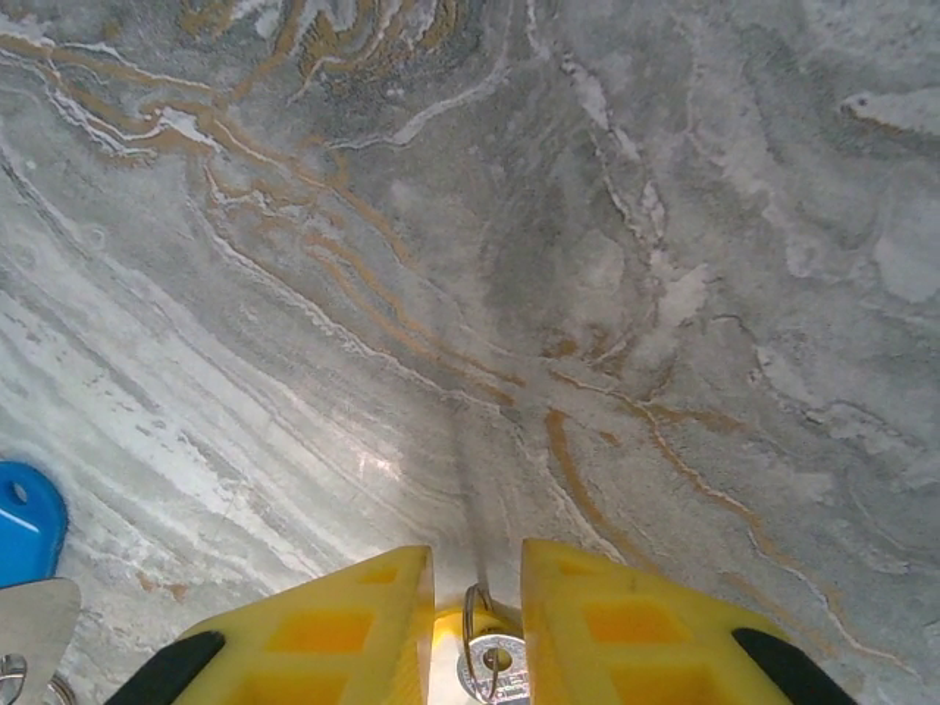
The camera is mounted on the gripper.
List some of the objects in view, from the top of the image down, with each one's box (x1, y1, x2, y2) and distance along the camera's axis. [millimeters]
1. blue plastic key: [0, 461, 68, 588]; 116 mm
2. metal key ring: [463, 583, 501, 704]; 104 mm

